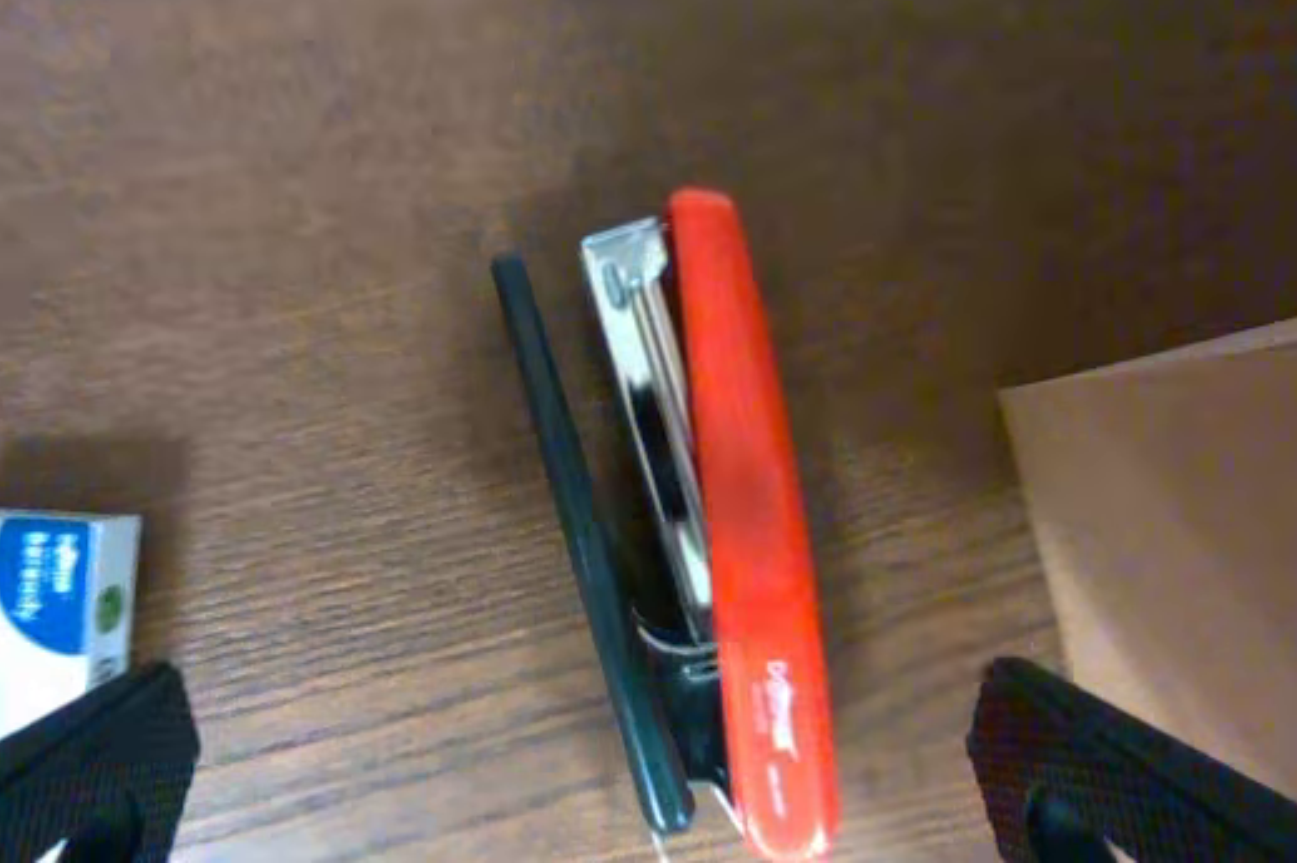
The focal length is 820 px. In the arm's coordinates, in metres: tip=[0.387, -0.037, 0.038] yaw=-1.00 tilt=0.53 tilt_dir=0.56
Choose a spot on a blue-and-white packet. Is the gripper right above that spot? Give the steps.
Blue-and-white packet: pixel (16, 638)
Going straight down, the gripper lands at: (587, 647)
Offset right in the image ≈ -0.088 m
Offset up in the image ≈ 0.000 m
Image right, in the arm's axes = (cos(yaw), sin(yaw)) = (cos(-1.00), sin(-1.00)) = (0.540, -0.841)
Image up, in the arm's axes = (-sin(yaw), cos(yaw)) = (0.841, 0.540)
Move = offset right * image right + offset up * image up = -0.088 * (0.540, -0.841) + 0.000 * (0.841, 0.540) = (-0.048, 0.074) m
Target = tip + move = (0.387, -0.037) + (-0.048, 0.074) = (0.339, 0.037) m
Length of the move = sqrt((-0.048)^2 + 0.074^2) = 0.088 m
Lined up (within 0.02 m)? 0.088 >= 0.02, so no
